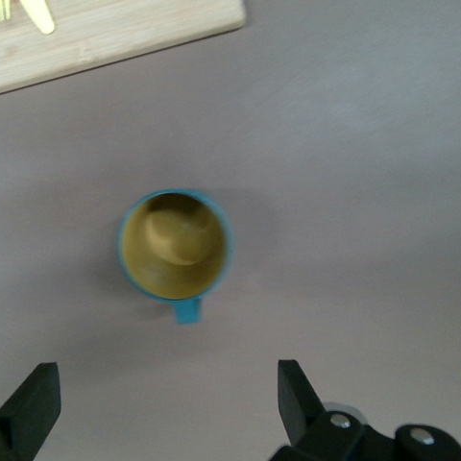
- Current distance from fingertips to the cup? Reply in plain English.
- 7.7 in, roughly.
